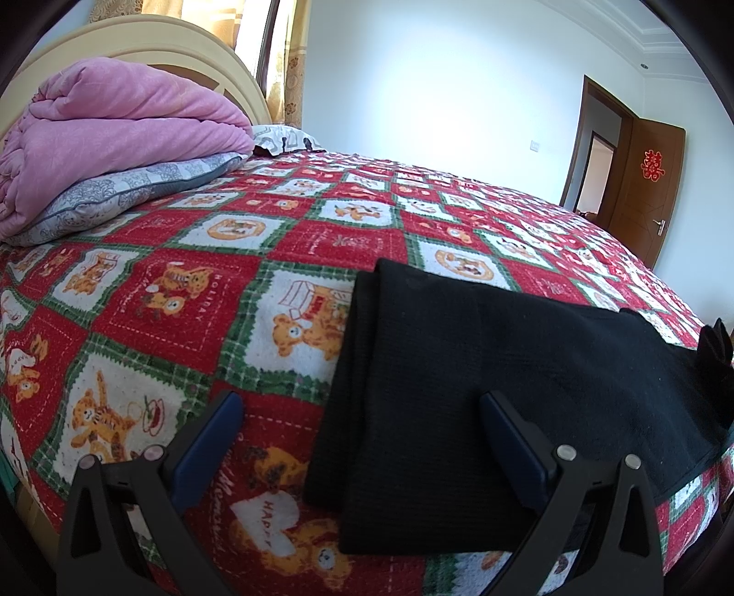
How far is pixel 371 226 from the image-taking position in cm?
26.0

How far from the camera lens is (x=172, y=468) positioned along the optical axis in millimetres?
54

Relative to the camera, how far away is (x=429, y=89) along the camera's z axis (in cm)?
166.4

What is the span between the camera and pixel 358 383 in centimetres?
10.3

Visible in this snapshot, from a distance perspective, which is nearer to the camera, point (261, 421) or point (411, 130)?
point (261, 421)

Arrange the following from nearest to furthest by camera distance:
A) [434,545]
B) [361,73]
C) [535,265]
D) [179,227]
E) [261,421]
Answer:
[434,545] → [261,421] → [179,227] → [535,265] → [361,73]

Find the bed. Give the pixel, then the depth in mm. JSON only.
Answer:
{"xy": [321, 239], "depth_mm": 218}

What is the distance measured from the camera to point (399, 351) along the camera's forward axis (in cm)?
10.7

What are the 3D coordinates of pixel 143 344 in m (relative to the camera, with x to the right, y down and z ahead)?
(-0.112, 0.016, 0.115)

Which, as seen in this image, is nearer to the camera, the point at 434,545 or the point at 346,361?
the point at 434,545

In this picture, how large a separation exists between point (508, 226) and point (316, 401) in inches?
18.05

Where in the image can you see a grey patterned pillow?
(124, 197)

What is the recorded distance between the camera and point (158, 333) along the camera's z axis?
12.1 cm

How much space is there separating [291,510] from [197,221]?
25.6 cm

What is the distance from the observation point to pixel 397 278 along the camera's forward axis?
138 millimetres

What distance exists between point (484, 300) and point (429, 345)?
0.156ft

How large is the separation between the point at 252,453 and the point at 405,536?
6.1 centimetres

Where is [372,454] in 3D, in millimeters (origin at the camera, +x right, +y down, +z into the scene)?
(4, 44, 80)

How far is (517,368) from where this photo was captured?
110 millimetres
